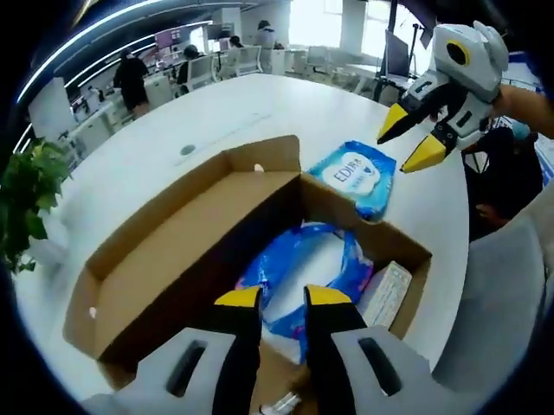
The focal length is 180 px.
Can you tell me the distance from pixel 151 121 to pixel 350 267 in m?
0.80

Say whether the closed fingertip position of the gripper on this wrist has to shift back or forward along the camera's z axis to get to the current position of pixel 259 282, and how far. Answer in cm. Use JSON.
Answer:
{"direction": "forward", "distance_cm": 2.2}

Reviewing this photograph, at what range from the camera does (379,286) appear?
0.424ft

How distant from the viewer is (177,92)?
1966 millimetres

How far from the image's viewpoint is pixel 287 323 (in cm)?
12.5

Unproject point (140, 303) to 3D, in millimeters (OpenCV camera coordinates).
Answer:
(-113, 77, 95)

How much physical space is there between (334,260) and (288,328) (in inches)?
2.97

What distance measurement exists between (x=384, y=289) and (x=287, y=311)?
3.32 inches

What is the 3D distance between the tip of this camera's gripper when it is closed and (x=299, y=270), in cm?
3.8

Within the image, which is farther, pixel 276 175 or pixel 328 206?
pixel 276 175

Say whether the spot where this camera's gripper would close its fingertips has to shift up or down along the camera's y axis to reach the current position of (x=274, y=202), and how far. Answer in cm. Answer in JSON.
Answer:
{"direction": "up", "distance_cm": 5.3}

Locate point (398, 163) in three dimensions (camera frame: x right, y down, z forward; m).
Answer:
(0.251, -0.093, 0.336)

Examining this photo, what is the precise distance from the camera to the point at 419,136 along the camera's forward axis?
440 millimetres

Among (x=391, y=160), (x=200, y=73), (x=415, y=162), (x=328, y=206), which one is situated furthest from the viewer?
(x=200, y=73)

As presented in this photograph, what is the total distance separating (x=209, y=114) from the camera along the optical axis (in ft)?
1.61

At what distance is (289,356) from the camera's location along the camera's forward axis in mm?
126

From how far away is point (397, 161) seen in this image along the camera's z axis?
0.34 m

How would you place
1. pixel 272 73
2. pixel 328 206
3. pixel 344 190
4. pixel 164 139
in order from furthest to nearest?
pixel 272 73, pixel 164 139, pixel 344 190, pixel 328 206

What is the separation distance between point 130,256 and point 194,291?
148 millimetres

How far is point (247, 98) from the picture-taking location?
1.862 ft

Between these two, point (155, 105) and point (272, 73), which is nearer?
point (155, 105)

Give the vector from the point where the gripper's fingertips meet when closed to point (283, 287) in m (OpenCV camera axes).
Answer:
(0.002, 0.020, 0.024)

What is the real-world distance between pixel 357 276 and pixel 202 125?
0.50 m

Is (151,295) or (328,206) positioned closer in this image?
(151,295)

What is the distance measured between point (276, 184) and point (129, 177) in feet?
1.29

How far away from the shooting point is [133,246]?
19.3cm

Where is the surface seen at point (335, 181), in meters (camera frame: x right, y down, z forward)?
(0.071, -0.034, 0.243)
